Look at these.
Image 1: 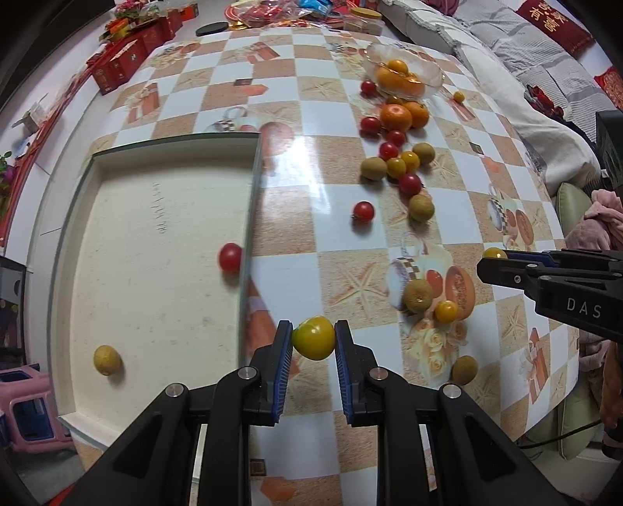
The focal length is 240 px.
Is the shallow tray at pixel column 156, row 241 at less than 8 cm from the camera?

no

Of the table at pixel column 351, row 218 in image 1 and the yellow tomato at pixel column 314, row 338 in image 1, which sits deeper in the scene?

The table, I'd say.

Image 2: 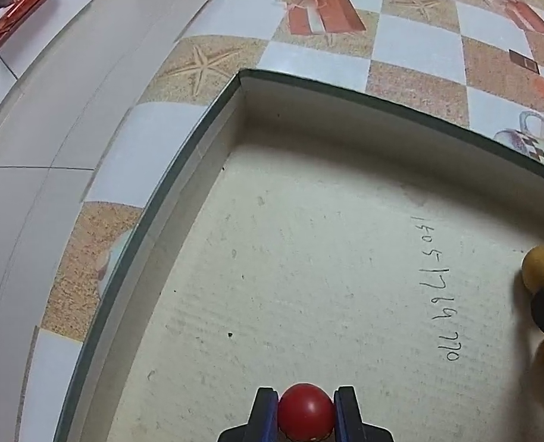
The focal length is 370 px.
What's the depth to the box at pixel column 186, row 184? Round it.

Roughly 15 cm from the viewpoint.

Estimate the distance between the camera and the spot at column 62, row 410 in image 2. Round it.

It's roughly 10 cm from the lens.

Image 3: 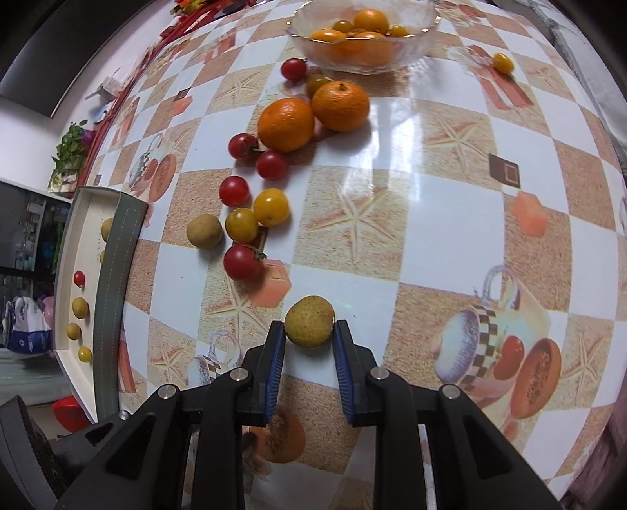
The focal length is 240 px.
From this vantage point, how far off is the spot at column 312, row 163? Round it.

The spot at column 312, row 163 sits about 15 cm away.

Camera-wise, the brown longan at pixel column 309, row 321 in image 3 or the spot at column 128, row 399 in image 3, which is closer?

the brown longan at pixel column 309, row 321 in image 3

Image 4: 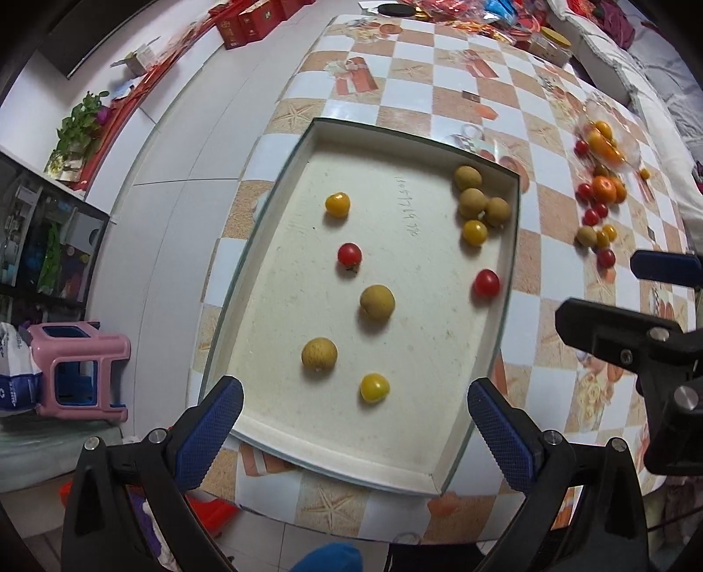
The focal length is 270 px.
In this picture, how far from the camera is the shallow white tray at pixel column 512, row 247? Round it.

Roughly 20 cm.

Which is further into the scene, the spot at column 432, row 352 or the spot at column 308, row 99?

That would be the spot at column 308, row 99.

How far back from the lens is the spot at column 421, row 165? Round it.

About 24 cm from the camera.

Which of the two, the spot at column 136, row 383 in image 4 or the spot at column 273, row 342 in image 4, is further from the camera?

The spot at column 136, row 383 in image 4 is deeper.

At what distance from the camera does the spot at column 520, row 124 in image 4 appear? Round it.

It's 25 cm away.

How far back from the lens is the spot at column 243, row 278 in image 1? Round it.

Depth: 16 cm.

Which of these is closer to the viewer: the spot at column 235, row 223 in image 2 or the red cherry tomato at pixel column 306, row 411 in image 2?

It's the red cherry tomato at pixel column 306, row 411 in image 2.

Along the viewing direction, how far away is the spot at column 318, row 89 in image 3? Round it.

About 12 cm from the camera.

